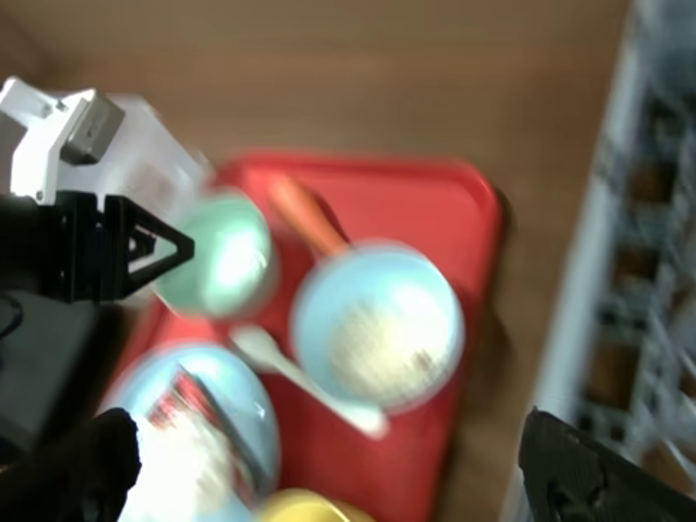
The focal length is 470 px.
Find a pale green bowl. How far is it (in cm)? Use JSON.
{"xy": [221, 284], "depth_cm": 43.9}
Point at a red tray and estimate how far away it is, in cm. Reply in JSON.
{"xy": [424, 203], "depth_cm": 40.9}
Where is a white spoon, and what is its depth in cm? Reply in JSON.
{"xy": [253, 340], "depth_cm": 40.8}
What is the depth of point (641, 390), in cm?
28.4
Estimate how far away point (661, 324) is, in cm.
29.1
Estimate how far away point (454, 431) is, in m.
0.328
